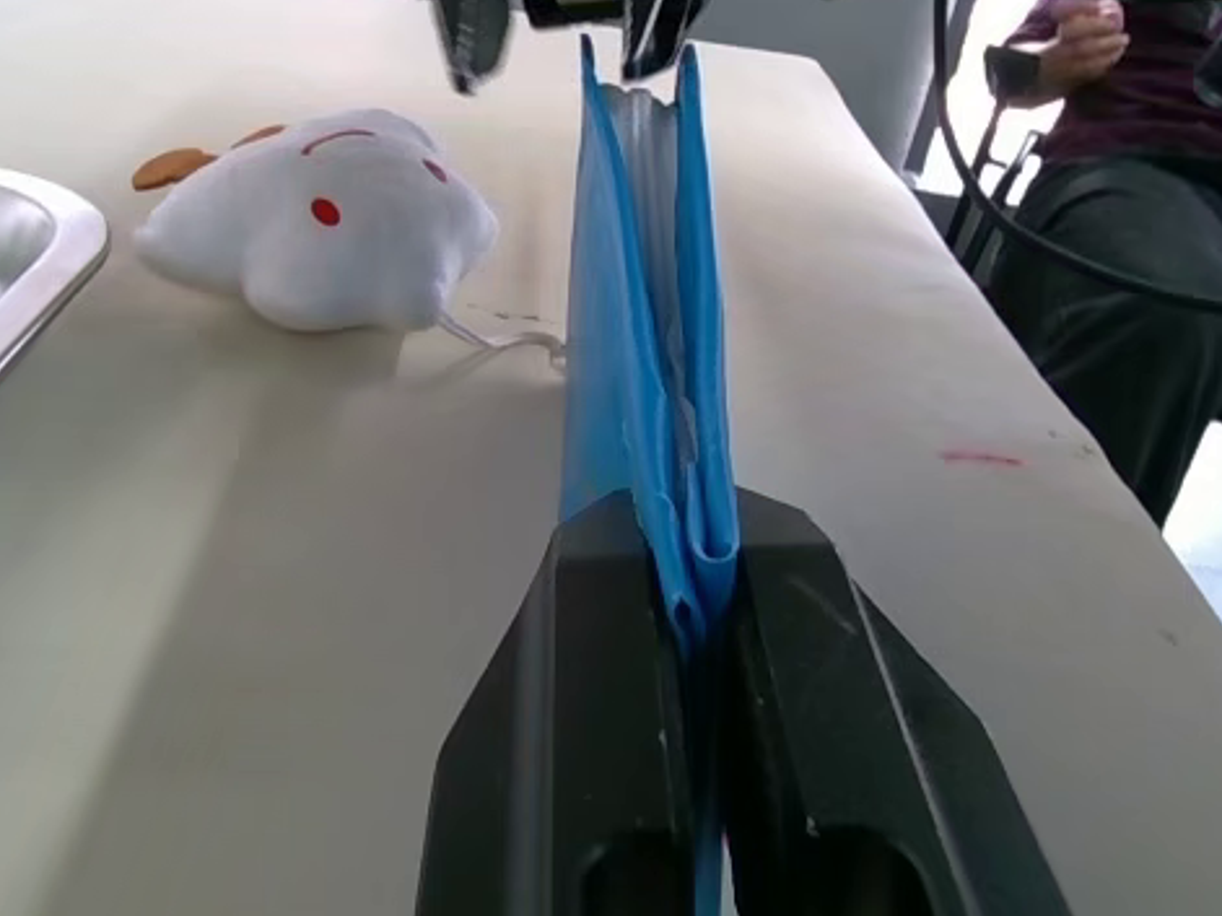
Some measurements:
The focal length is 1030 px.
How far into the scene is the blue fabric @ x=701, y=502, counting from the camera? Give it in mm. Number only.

81

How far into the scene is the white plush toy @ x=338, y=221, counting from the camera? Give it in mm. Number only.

233

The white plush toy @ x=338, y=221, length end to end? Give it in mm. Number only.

84

